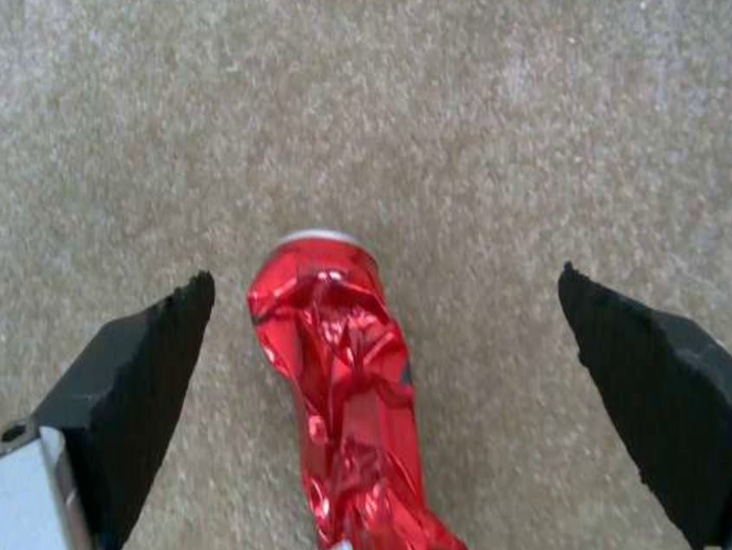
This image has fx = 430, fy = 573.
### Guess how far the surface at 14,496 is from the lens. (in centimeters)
6.2

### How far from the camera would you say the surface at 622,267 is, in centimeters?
21.6

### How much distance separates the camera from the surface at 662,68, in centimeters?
24.3

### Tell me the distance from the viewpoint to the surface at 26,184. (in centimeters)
23.6

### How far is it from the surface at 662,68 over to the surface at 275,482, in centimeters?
26.6

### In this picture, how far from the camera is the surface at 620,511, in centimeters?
18.8

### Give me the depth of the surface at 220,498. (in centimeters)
19.3

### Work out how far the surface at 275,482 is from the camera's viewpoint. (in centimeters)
19.4

